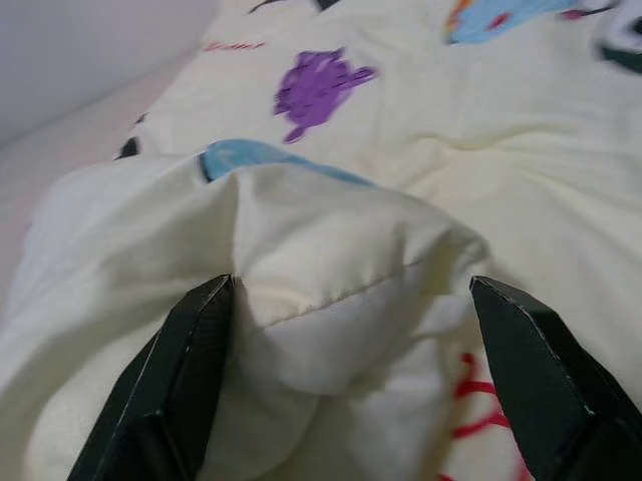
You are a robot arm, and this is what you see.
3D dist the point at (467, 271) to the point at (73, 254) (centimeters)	12.7
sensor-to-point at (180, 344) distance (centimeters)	7.8
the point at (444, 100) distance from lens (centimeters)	27.7
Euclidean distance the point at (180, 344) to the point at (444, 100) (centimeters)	25.5
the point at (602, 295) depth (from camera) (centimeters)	15.5
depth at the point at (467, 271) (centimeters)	14.5
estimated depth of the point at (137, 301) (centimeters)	10.7
